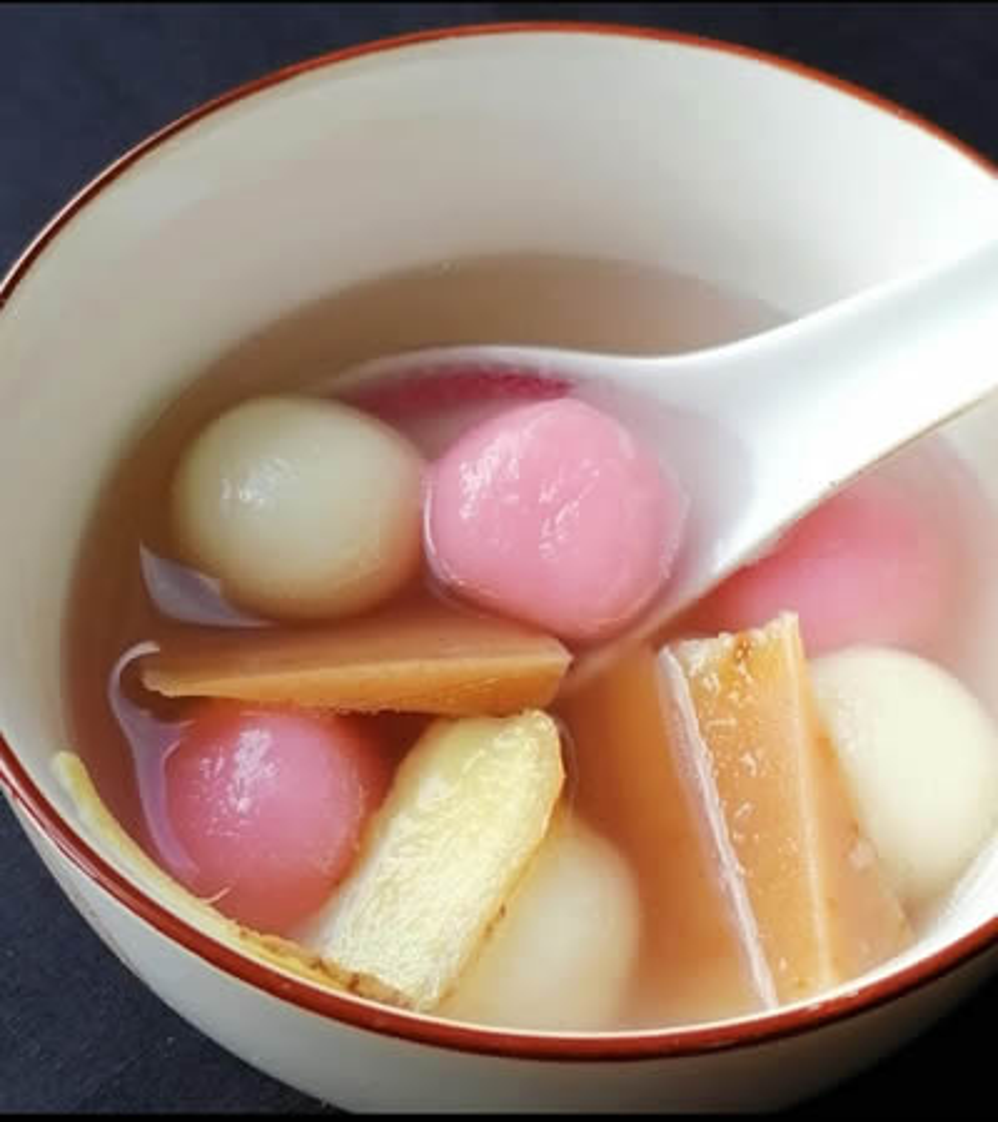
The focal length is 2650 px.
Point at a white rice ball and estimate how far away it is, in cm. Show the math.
Location: (300, 507)
Endpoints: (175, 479), (420, 532)
Apparent span = √((420 - 175)² + (532 - 479)²) = 251 px
Real span ≈ 2.6 cm
Distance = focal length · real span / apparent span = 2650 · 2.6 / 251 = 27.5 cm
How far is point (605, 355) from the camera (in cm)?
29.9
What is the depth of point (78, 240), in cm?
25.8
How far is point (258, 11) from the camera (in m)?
0.331
